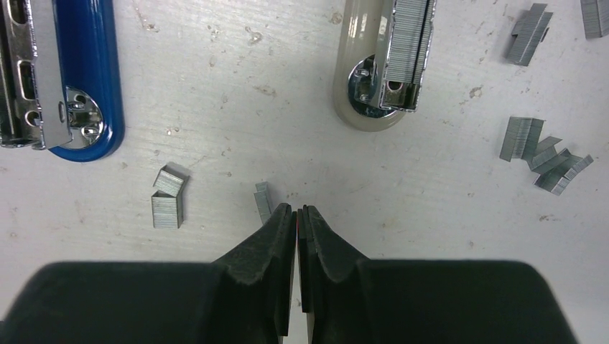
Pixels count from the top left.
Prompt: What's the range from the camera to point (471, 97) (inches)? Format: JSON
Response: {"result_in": 6}

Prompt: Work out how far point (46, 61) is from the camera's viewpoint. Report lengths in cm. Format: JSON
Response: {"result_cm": 11}

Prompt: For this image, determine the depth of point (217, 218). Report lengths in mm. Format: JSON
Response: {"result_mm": 165}

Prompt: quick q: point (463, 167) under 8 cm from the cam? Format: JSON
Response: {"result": false}

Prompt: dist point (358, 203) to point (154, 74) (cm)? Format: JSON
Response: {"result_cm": 12}

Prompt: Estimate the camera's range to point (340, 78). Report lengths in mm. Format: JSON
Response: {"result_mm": 143}

